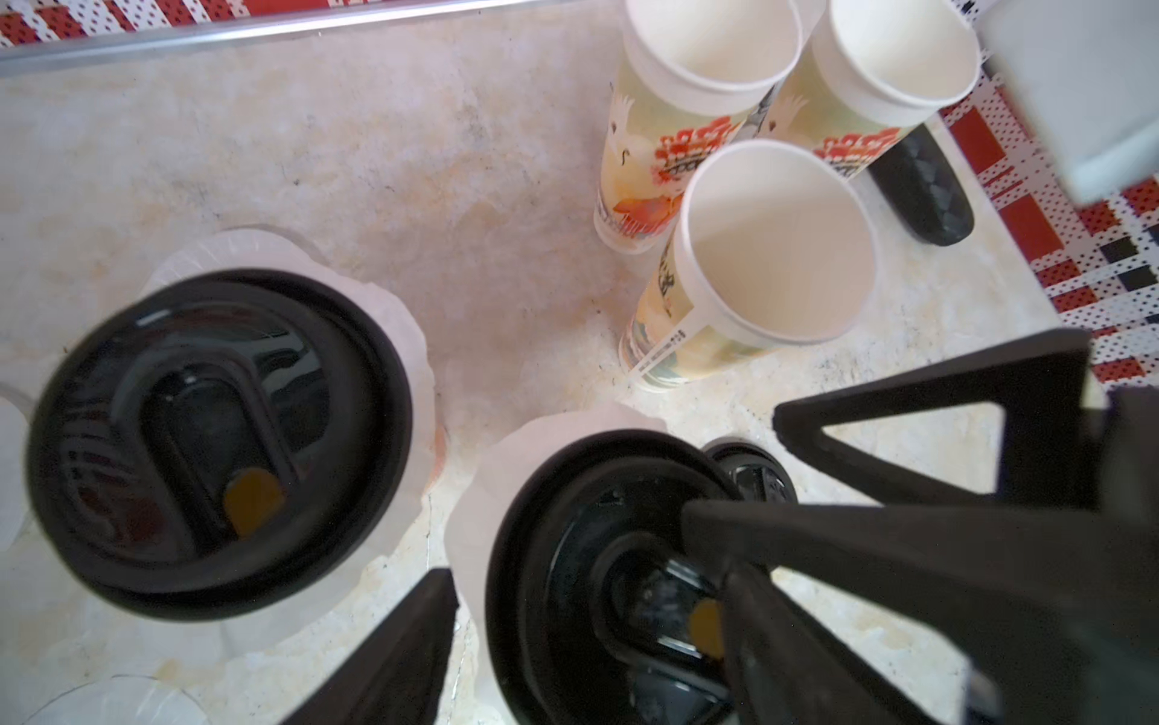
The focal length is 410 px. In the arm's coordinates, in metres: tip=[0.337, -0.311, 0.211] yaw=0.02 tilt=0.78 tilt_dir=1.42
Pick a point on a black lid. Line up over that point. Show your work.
Black lid: at (219, 436)
Spot straight below the gripper: (578, 577)
Gap right in the picture: about -0.092 m
Gap up in the picture: about 0.033 m
Picture right, in the arm's axes = (cos(yaw), sin(yaw)) = (cos(0.02), sin(0.02)) = (1.000, 0.020)
Picture up, in the arm's axes = (-sin(yaw), cos(yaw)) = (-0.020, 1.000)
Move = gap right * picture right + gap up * picture up = -0.092 * (1.000, 0.020) + 0.033 * (-0.020, 1.000) = (-0.093, 0.031) m
Target = tip + move = (0.337, -0.311) + (-0.093, 0.031) = (0.244, -0.280) m
Distance to move = sqrt((-0.093)^2 + 0.031^2) = 0.098 m
Lined up already (within 0.02 m)? 0.098 >= 0.02, so no
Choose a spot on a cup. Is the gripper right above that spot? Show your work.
Cup: at (661, 89)
Spot straight below the gripper: (578, 577)
Gap right in the picture: about 0.044 m
Gap up in the picture: about 0.191 m
Picture right, in the arm's axes = (cos(yaw), sin(yaw)) = (cos(0.02), sin(0.02)) = (1.000, 0.020)
Picture up, in the arm's axes = (-sin(yaw), cos(yaw)) = (-0.020, 1.000)
Move = gap right * picture right + gap up * picture up = 0.044 * (1.000, 0.020) + 0.191 * (-0.020, 1.000) = (0.040, 0.192) m
Target = tip + move = (0.337, -0.311) + (0.040, 0.192) = (0.377, -0.119) m
Distance to move = sqrt(0.040^2 + 0.192^2) = 0.196 m
Lined up (within 0.02 m)? 0.196 >= 0.02, so no
